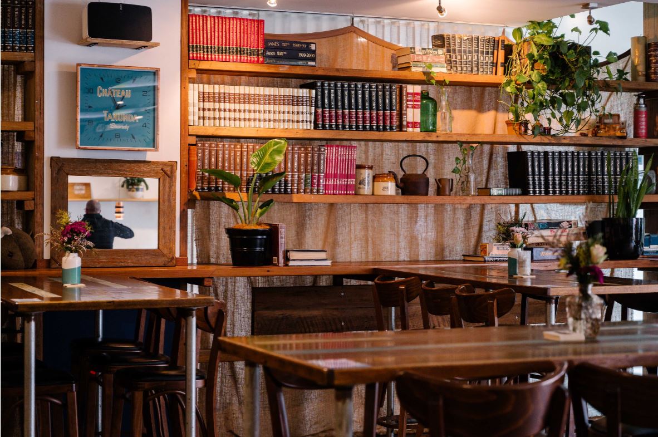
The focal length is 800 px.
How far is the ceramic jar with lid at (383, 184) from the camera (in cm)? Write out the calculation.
Endpoints: (372, 184), (396, 184)
Physical size ≈ 15.3 cm
Size in pixels = 396 − 372 = 24 px
Depth = focal length × physical size ÷ size in pixels = 800 × 15.3 ÷ 24 = 510.0 cm
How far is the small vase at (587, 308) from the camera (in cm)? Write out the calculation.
Endpoints: (587, 284), (587, 340)
Physical size ≈ 17.7 cm
Size in pixels = 340 − 284 = 56 px
Depth = focal length × physical size ÷ size in pixels = 800 × 17.7 ÷ 56 = 252.9 cm
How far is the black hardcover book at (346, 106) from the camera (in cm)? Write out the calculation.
Endpoints: (345, 82), (346, 130)
Physical size ≈ 31.0 cm
Size in pixels = √((346 − 345)² + (130 − 82)²) = 48 px
Depth = focal length × physical size ÷ size in pixels = 800 × 31.0 ÷ 48 = 516.7 cm
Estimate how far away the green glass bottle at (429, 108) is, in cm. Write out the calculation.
Endpoints: (428, 91), (427, 132)
Physical size ≈ 27.7 cm
Size in pixels = √((428 − 427)² + (132 − 91)²) = 41 px
Depth = focal length × physical size ÷ size in pixels = 800 × 27.7 ÷ 41 = 540.5 cm
